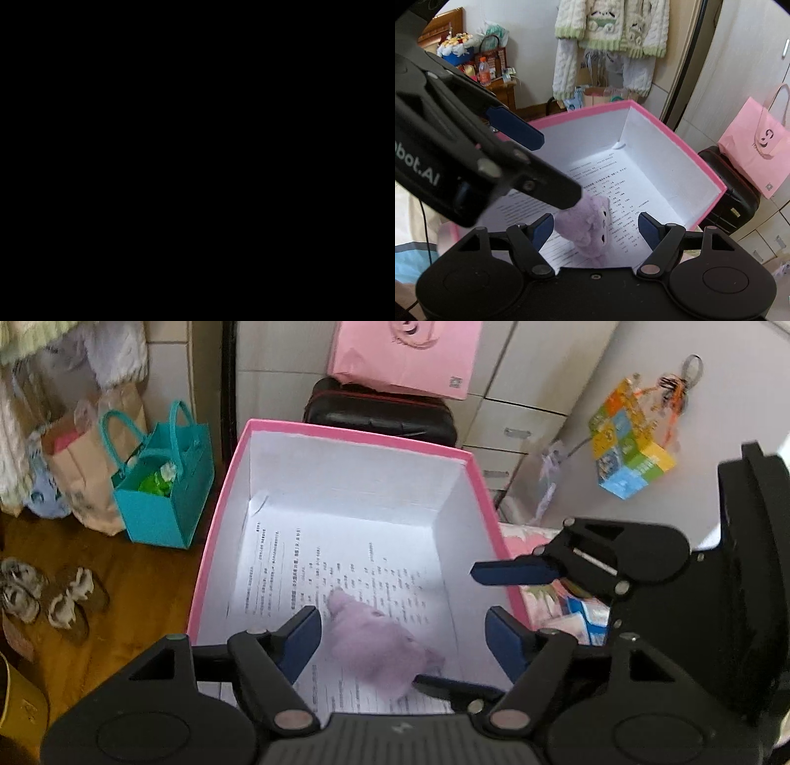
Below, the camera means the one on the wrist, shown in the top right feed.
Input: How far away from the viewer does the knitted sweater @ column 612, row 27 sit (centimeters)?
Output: Roughly 59.6 cm.
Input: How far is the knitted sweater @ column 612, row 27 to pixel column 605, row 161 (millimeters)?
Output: It's about 663 mm.
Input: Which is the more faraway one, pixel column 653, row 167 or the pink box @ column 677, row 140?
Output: The farther one is pixel column 653, row 167.
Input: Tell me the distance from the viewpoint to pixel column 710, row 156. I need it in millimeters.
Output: 627 mm from the camera.
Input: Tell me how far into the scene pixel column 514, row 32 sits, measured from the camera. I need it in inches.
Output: It's 34.4 in away.
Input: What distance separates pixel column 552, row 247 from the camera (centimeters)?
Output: I'd estimate 21.6 cm.
